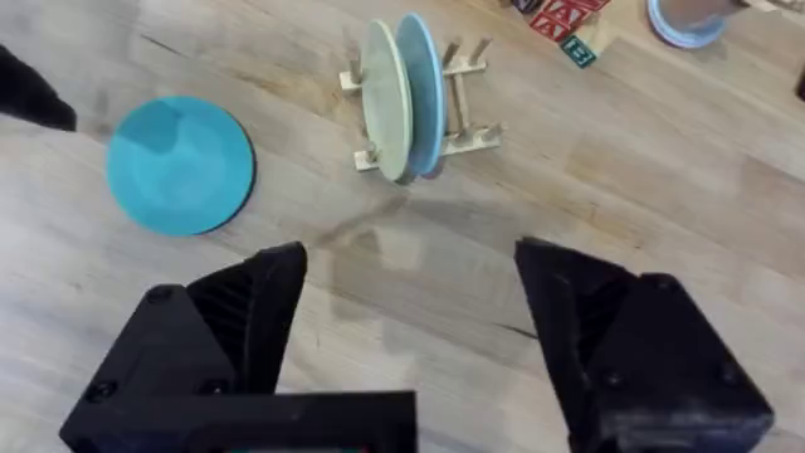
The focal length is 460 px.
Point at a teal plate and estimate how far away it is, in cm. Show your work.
Position in the image: (180, 164)
Edges: (107, 166), (254, 166)
Size in the image = 254 - 107 = 147 px
Physical size: about 11.7 cm
Depth = focal length * physical size / size in the image = 460 * 11.7 / 147 = 36.6 cm
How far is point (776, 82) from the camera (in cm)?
44.4
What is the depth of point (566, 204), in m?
0.421
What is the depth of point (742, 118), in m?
0.440
